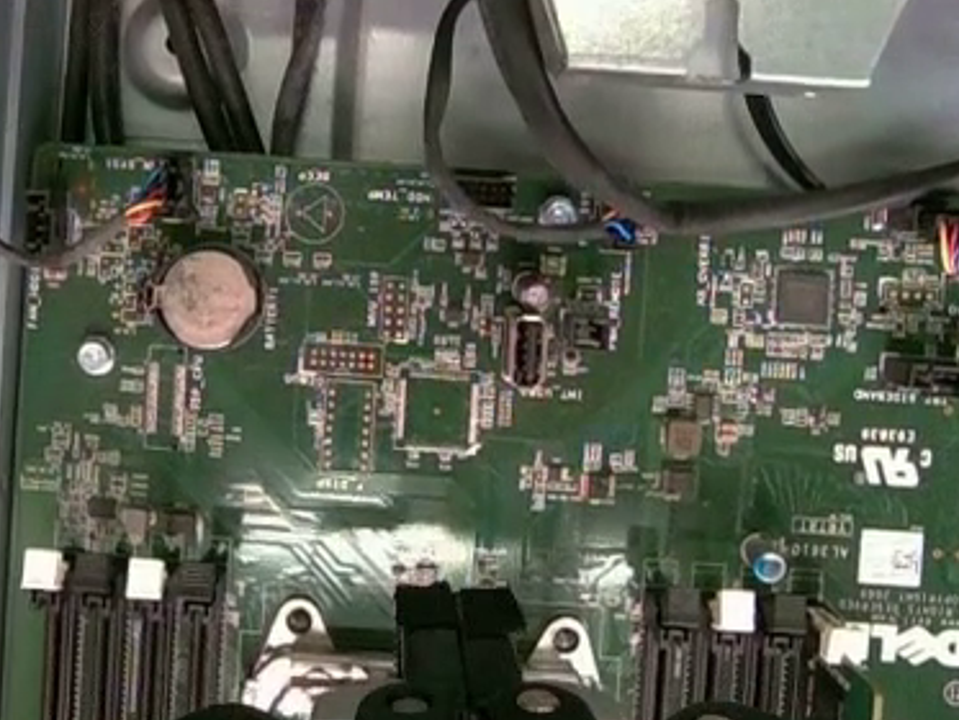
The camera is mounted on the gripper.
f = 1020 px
Prompt: Starting from the centre of the picture, which direction leads away from the coin cell battery at (209, 299), left or right?
Response: right

Prompt: With the camera held level facing north, which way from centre lies the coin cell battery at (209, 299), east or west?
Response: west

